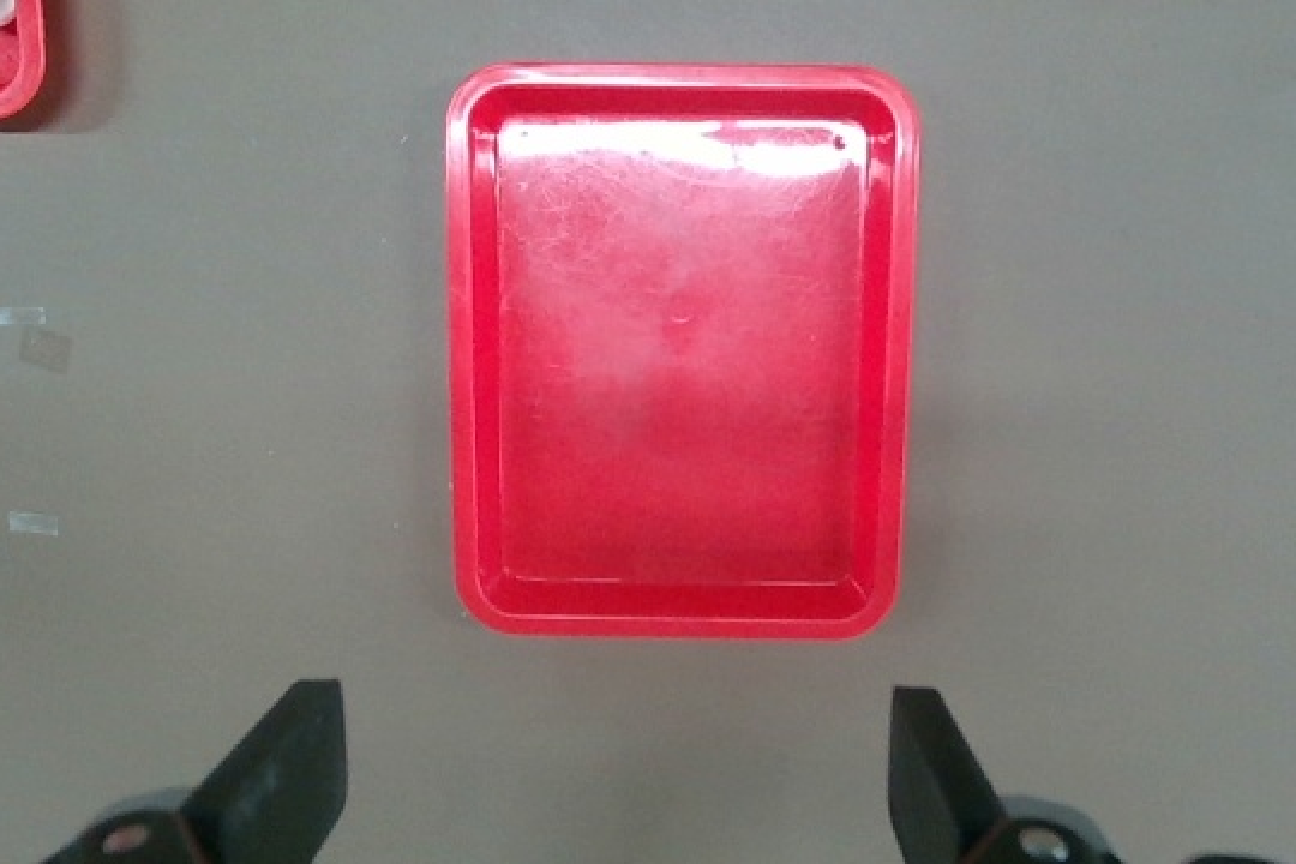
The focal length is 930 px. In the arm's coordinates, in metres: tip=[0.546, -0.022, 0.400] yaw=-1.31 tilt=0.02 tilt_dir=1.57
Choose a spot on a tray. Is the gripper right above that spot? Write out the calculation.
Tray: pixel (678, 354)
Where the gripper would land: (675, 393)
Offset right in the picture ≈ 0.002 m
Offset up in the picture ≈ 0.023 m
Picture right, in the arm's axes = (cos(yaw), sin(yaw)) = (cos(-1.31), sin(-1.31)) = (0.258, -0.966)
Picture up, in the arm's axes = (-sin(yaw), cos(yaw)) = (0.966, 0.258)
Move = offset right × picture right + offset up × picture up = 0.002 × (0.258, -0.966) + 0.023 × (0.966, 0.258) = (0.023, 0.004) m
Target = tip + move = (0.546, -0.022) + (0.023, 0.004) = (0.569, -0.018) m
Distance to move = √(0.023² + 0.004²) = 0.023 m
Lined up (within 0.02 m)? 0.023 ≥ 0.02, so no
